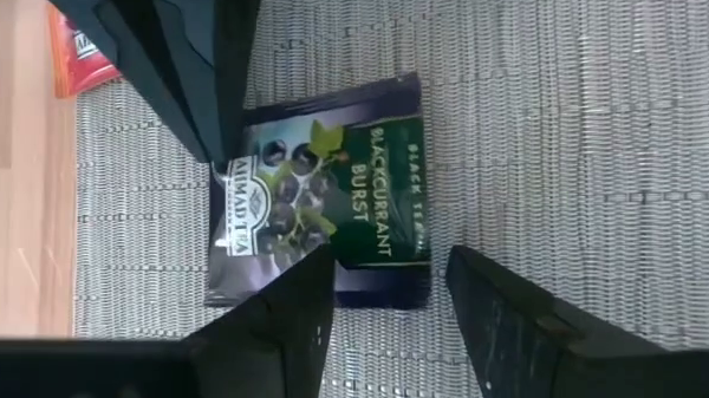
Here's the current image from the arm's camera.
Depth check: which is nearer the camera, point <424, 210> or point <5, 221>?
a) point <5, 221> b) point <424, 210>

b) point <424, 210>

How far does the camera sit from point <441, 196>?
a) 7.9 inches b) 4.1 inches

b) 4.1 inches

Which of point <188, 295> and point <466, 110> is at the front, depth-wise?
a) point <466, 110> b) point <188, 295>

a) point <466, 110>

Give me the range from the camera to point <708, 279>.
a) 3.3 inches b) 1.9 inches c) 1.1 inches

a) 3.3 inches

